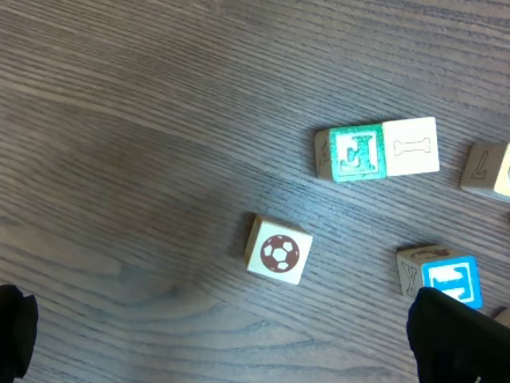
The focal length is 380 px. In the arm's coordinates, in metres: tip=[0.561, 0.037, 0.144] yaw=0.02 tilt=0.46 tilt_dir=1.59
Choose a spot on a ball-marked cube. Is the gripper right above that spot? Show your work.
Ball-marked cube: at (278, 250)
Spot straight below the gripper: (206, 228)
Offset right in the picture ≈ 0.040 m
Offset up in the picture ≈ -0.007 m
Picture right, in the arm's axes = (cos(yaw), sin(yaw)) = (cos(0.02), sin(0.02)) = (1.000, 0.020)
Picture up, in the arm's axes = (-sin(yaw), cos(yaw)) = (-0.020, 1.000)
Move = offset right · picture right + offset up · picture up = 0.040 · (1.000, 0.020) + (-0.007) · (-0.020, 1.000) = (0.040, -0.006) m
Goal = tip + move = (0.561, 0.037) + (0.040, -0.006) = (0.601, 0.031) m
Distance to move = √(0.040² + (-0.006)²) = 0.040 m
Lined up (within 0.02 m)? 0.040 ≥ 0.02, so no
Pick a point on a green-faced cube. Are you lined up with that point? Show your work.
Green-faced cube: at (349, 146)
Spot straight below the gripper: (206, 228)
Offset right in the picture ≈ 0.079 m
Offset up in the picture ≈ 0.051 m
Picture right, in the arm's axes = (cos(yaw), sin(yaw)) = (cos(0.02), sin(0.02)) = (1.000, 0.020)
Picture up, in the arm's axes = (-sin(yaw), cos(yaw)) = (-0.020, 1.000)
Move = offset right · picture right + offset up · picture up = 0.079 · (1.000, 0.020) + 0.051 · (-0.020, 1.000) = (0.078, 0.053) m
Goal = tip + move = (0.561, 0.037) + (0.078, 0.053) = (0.639, 0.090) m
Distance to move = √(0.078² + 0.053²) = 0.094 m
Lined up (within 0.02 m)? 0.094 ≥ 0.02, so no
